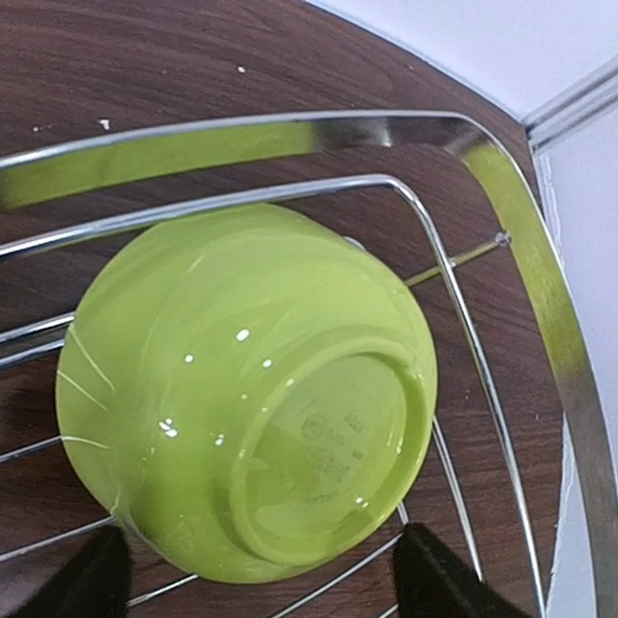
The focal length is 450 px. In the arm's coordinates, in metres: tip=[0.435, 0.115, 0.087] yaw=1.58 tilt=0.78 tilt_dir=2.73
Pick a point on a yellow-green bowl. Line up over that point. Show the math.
Yellow-green bowl: pixel (247, 378)
Spot straight below the gripper: (262, 552)
Gap right in the picture ≈ -0.010 m
Gap up in the picture ≈ 0.038 m
Picture right, in the arm's axes = (cos(yaw), sin(yaw)) = (cos(1.58), sin(1.58)) = (-0.009, 1.000)
Picture up, in the arm's axes = (-sin(yaw), cos(yaw)) = (-1.000, -0.009)
Move = gap right × picture right + gap up × picture up = -0.010 × (-0.009, 1.000) + 0.038 × (-1.000, -0.009) = (-0.038, -0.010) m
New position = tip + move = (0.435, 0.115) + (-0.038, -0.010) = (0.397, 0.105) m
Distance to move = √((-0.038)² + (-0.010)²) = 0.039 m
Lined up already (within 0.02 m)? 0.039 ≥ 0.02, so no
